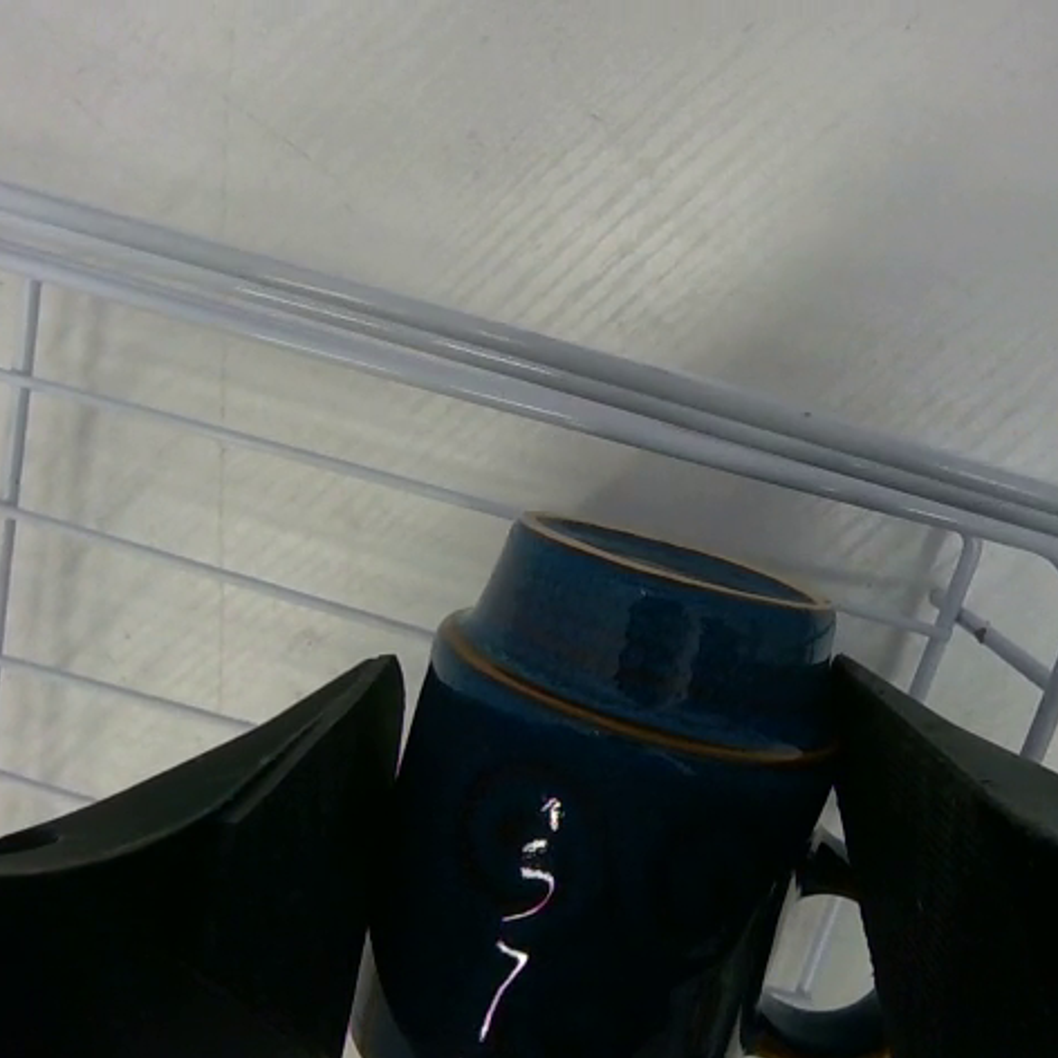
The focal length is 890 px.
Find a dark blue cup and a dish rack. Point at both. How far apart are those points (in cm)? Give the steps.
Dark blue cup: pixel (615, 772), depth ≈ 10.3 cm
Dish rack: pixel (48, 240), depth ≈ 18.4 cm
Offset in the image plane ≈ 15.1 cm
Depth offset = 18.4 - 10.3 = 8.1 cm
Distance = √(offset in the image plane² + depth offset²) = √(15.1² + 8.1²) = 17.1 cm
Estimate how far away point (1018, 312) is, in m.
0.172
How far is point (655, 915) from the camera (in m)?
0.104
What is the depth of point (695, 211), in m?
0.172
